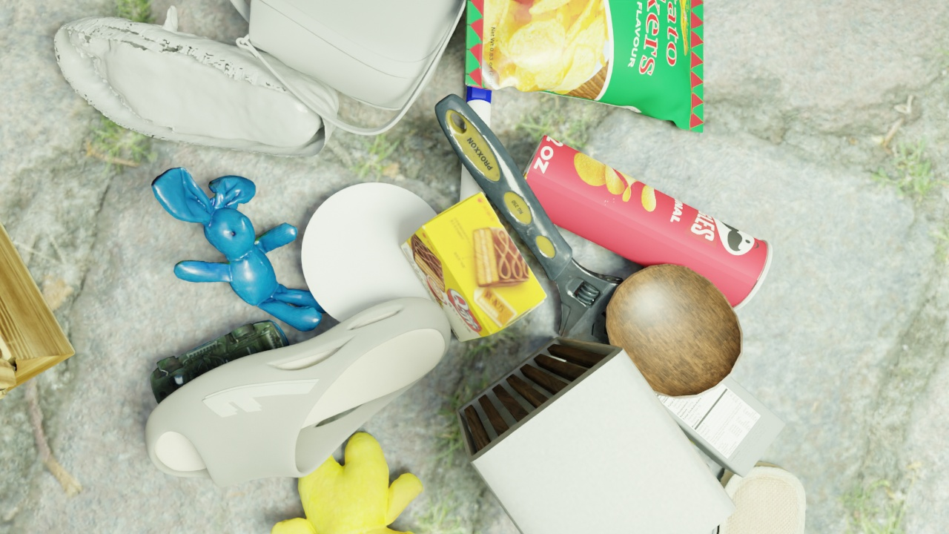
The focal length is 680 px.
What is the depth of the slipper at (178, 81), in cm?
59.0
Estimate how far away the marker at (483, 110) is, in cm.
62.2
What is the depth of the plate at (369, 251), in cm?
60.5
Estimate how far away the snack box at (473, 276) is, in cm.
57.9
